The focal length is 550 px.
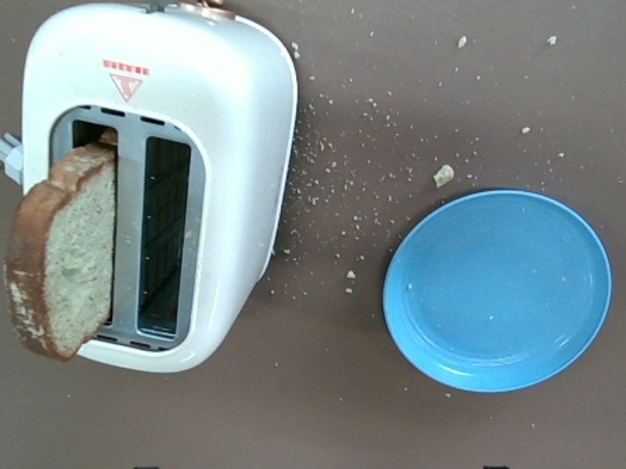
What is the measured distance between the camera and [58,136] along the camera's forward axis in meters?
0.319

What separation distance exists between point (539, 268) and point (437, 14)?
230mm

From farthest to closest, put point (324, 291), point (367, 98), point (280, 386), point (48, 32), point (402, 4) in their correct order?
point (280, 386) → point (324, 291) → point (367, 98) → point (402, 4) → point (48, 32)

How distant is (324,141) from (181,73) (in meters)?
0.184

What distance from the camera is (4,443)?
624mm

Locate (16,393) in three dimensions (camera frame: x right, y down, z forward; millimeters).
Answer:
(-317, 171, 596)

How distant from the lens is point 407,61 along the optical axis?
16.95 inches

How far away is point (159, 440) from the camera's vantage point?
0.596 metres

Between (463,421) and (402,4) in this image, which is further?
(463,421)

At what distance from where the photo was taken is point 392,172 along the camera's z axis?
0.462 m

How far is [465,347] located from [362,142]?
21.7 centimetres

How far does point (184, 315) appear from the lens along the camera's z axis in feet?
1.142

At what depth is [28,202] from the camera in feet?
0.883

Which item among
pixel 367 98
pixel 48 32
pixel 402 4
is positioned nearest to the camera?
pixel 48 32

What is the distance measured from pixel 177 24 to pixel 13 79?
9.74 inches

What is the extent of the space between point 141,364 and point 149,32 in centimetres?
20.4

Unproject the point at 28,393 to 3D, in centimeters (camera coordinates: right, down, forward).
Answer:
(-30.3, 17.1, 59.4)

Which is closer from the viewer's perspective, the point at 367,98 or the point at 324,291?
the point at 367,98

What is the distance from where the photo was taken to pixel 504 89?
0.428m

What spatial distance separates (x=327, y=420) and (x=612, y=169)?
1.195ft

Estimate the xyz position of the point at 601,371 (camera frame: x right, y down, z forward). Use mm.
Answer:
(283, 134, 502)

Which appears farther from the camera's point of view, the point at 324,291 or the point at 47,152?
the point at 324,291

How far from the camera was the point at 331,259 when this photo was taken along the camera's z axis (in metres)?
0.496
